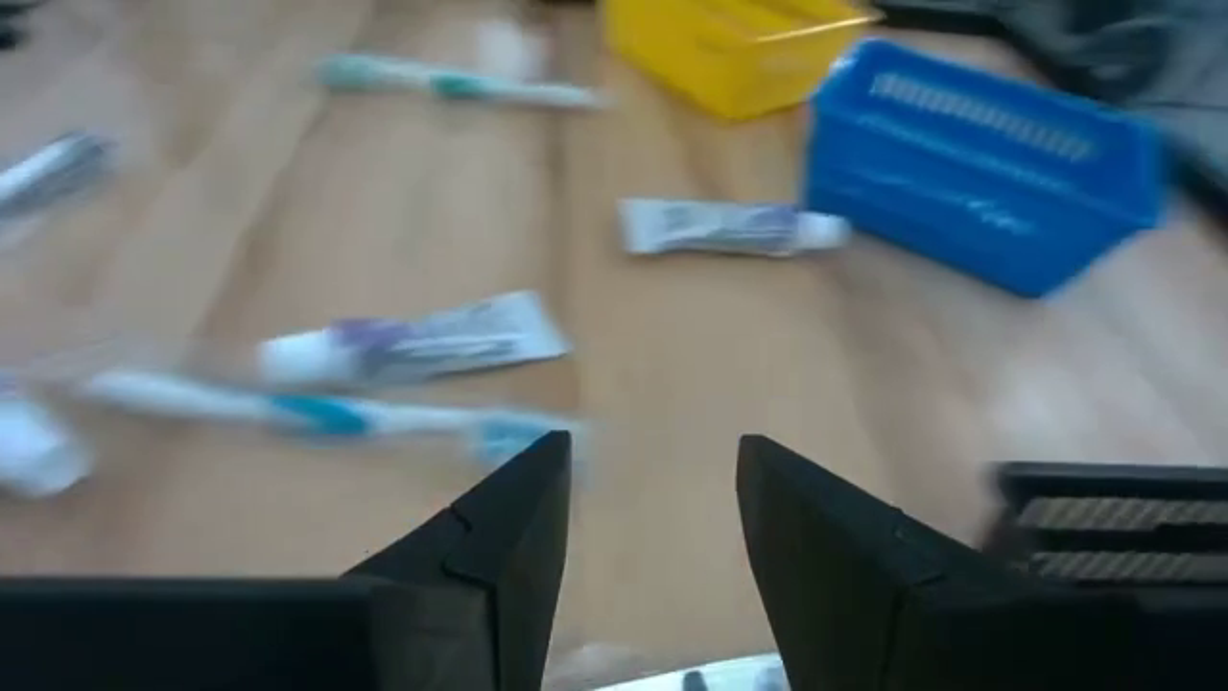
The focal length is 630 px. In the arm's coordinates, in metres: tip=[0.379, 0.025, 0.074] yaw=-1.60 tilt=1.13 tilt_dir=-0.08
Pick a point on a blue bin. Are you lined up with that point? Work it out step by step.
Blue bin: at (1000, 135)
Going straight down, the gripper lands at: (616, 634)
Offset right in the picture: about 0.213 m
Offset up in the picture: about 0.259 m
Picture right, in the arm's axes = (cos(yaw), sin(yaw)) = (cos(-1.60), sin(-1.60)) = (-0.029, -1.000)
Picture up, in the arm's axes = (-sin(yaw), cos(yaw)) = (1.000, -0.029)
Move = offset right * picture right + offset up * picture up = 0.213 * (-0.029, -1.000) + 0.259 * (1.000, -0.029) = (0.253, -0.221) m
Target = tip + move = (0.379, 0.025) + (0.253, -0.221) = (0.632, -0.196) m
Length of the move = sqrt(0.253^2 + (-0.221)^2) = 0.336 m
Lined up (within 0.02 m)? 0.336 >= 0.02, so no
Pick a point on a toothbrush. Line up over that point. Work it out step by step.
Toothbrush: at (352, 70)
Going straight down, the gripper lands at: (616, 634)
Offset right in the picture: about -0.152 m
Offset up in the picture: about 0.299 m
Picture right, in the arm's axes = (cos(yaw), sin(yaw)) = (cos(-1.60), sin(-1.60)) = (-0.029, -1.000)
Picture up, in the arm's axes = (-sin(yaw), cos(yaw)) = (1.000, -0.029)
Move = offset right * picture right + offset up * picture up = -0.152 * (-0.029, -1.000) + 0.299 * (1.000, -0.029) = (0.303, 0.143) m
Target = tip + move = (0.379, 0.025) + (0.303, 0.143) = (0.682, 0.168) m
Length of the move = sqrt(0.303^2 + 0.143^2) = 0.335 m
Lined up to begin with (within 0.02 m)? 0.335 >= 0.02, so no
